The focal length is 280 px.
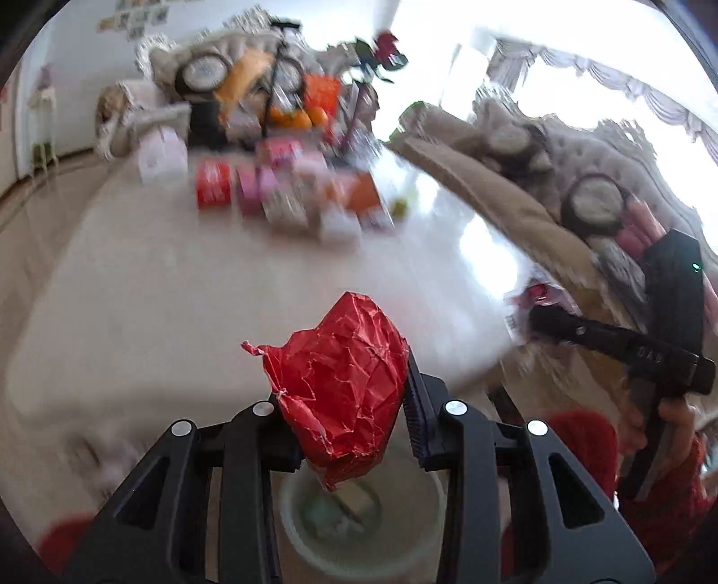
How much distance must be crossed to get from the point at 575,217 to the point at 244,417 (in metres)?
1.400

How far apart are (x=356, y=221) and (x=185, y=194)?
0.256 metres

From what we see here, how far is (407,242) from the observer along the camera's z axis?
355 millimetres

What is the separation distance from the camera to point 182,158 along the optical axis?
369mm

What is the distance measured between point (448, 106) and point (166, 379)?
363.5 cm

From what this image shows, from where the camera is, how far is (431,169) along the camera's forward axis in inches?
46.05

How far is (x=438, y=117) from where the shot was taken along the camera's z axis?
1335mm

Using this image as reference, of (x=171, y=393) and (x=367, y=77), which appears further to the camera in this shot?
(x=367, y=77)

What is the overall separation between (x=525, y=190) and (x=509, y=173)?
0.136 metres

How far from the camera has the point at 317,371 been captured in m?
0.071

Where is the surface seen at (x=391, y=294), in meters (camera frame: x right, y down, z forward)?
(0.031, 0.003, 0.265)

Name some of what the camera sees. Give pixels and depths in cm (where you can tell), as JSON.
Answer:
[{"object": "counter", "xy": [134, 287], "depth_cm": 18.4}, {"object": "pale round bin", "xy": [359, 526]}, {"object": "crumpled red paper", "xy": [342, 385], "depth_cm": 6.8}]

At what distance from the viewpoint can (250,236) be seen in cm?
28.2

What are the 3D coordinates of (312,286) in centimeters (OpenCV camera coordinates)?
(-4.2, -0.4, 24.6)

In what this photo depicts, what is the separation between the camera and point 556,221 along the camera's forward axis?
1.042m

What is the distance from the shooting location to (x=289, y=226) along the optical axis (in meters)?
0.308

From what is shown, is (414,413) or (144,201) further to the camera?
(144,201)

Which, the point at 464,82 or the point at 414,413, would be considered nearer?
the point at 414,413
